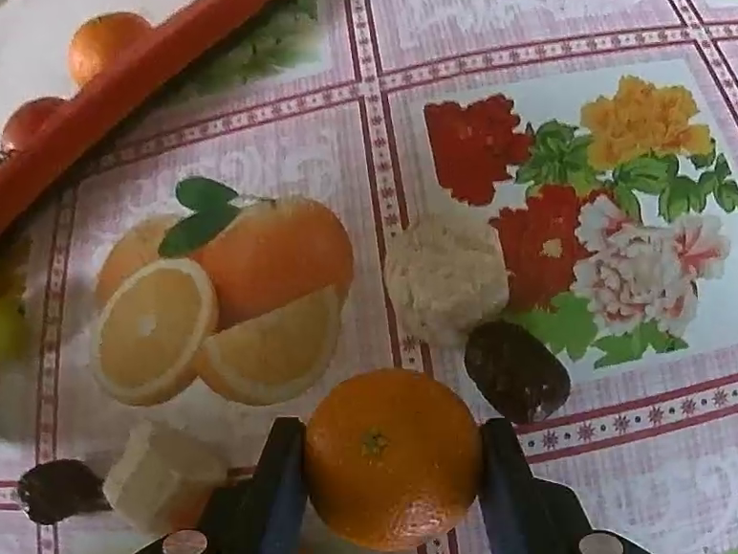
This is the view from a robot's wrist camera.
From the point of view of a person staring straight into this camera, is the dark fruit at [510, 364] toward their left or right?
left
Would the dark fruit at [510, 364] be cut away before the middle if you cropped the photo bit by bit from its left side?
no
